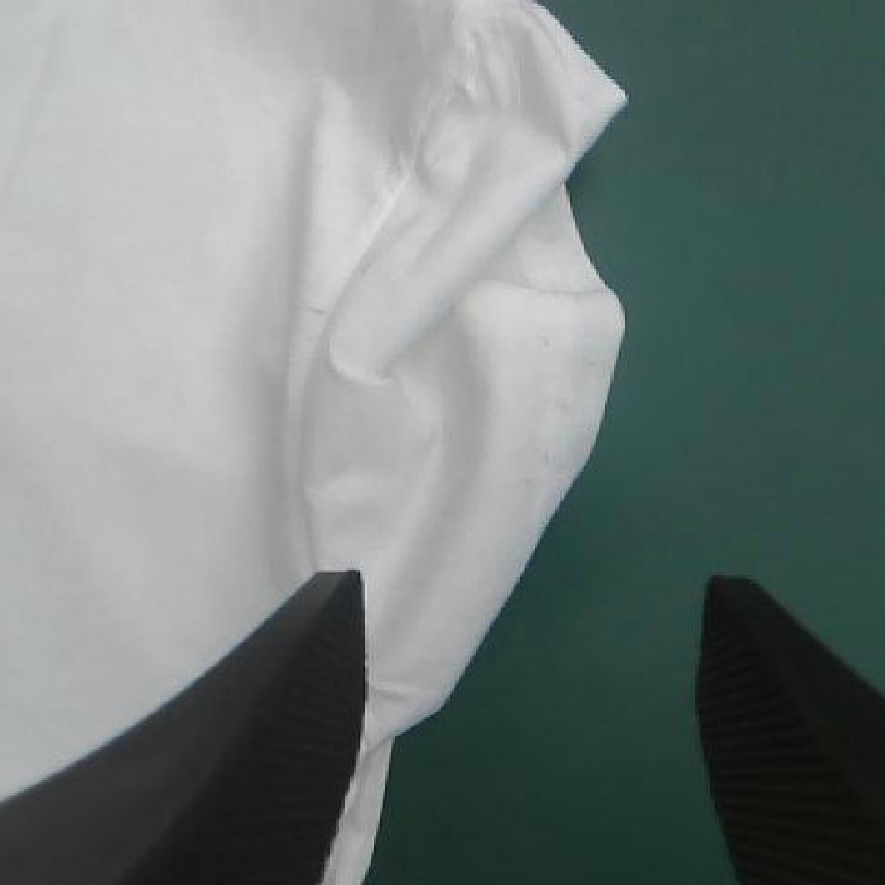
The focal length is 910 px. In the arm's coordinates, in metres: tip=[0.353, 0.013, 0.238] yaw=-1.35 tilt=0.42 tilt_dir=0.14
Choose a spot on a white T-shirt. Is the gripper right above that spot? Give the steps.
White T-shirt: pixel (277, 321)
Spot straight below the gripper: (508, 539)
Offset right in the image ≈ -0.073 m
Offset up in the image ≈ 0.064 m
Image right, in the arm's axes = (cos(yaw), sin(yaw)) = (cos(-1.35), sin(-1.35)) = (0.219, -0.976)
Image up, in the arm's axes = (-sin(yaw), cos(yaw)) = (0.976, 0.219)
Move = offset right * image right + offset up * image up = -0.073 * (0.219, -0.976) + 0.064 * (0.976, 0.219) = (0.046, 0.085) m
New position = tip + move = (0.353, 0.013) + (0.046, 0.085) = (0.399, 0.098) m
Length of the move = sqrt(0.046^2 + 0.085^2) = 0.097 m
Lined up (within 0.02 m)? 0.097 >= 0.02, so no
